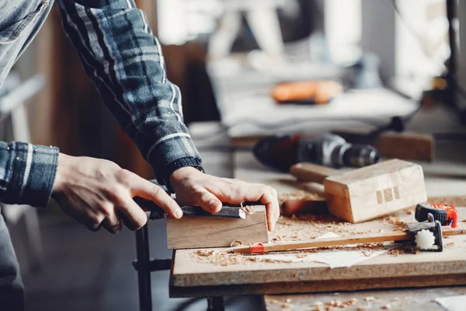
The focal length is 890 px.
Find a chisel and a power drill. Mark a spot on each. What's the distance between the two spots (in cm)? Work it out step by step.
Chisel: at (190, 211), depth ~ 140.1 cm
Power drill: at (313, 151), depth ~ 191.5 cm
Offset across the image ~ 25.8 cm
Depth offset = 191.5 - 140.1 = 51.4 cm
Total distance = sqrt(offset across the image**2 + depth offset**2) = sqrt(25.8**2 + 51.4**2) = 57.5 cm
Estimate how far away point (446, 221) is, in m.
1.442
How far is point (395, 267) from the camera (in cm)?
128.9
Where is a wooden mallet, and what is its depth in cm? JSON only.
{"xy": [366, 187], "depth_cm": 150.3}
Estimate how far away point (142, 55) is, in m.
1.632
